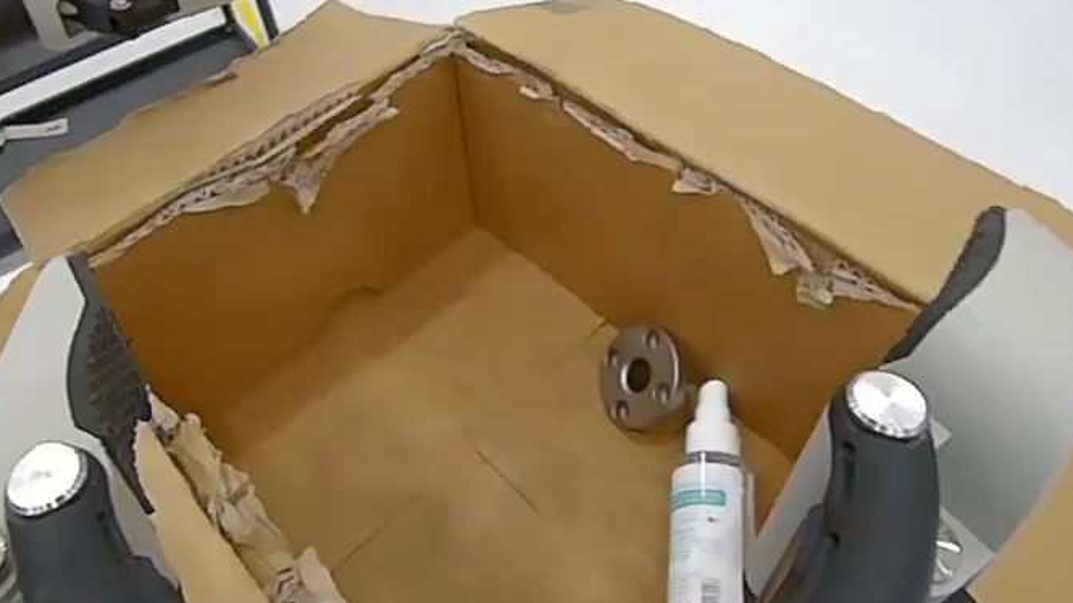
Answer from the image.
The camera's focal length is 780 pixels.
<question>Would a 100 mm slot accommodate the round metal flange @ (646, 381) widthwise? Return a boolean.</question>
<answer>True</answer>
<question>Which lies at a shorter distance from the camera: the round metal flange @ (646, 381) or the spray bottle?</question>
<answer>The spray bottle is closest.</answer>
